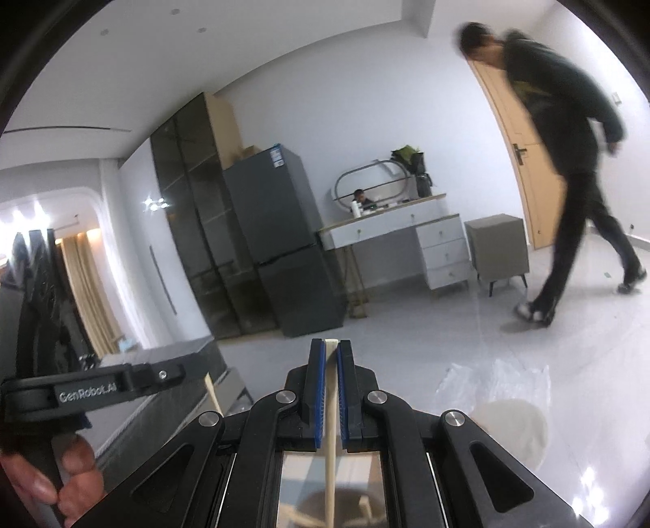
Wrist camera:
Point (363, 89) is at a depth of one hundred sixty-nine centimetres.
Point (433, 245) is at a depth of one hundred fifty-nine centimetres.
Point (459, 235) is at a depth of one hundred fifty-five centimetres.
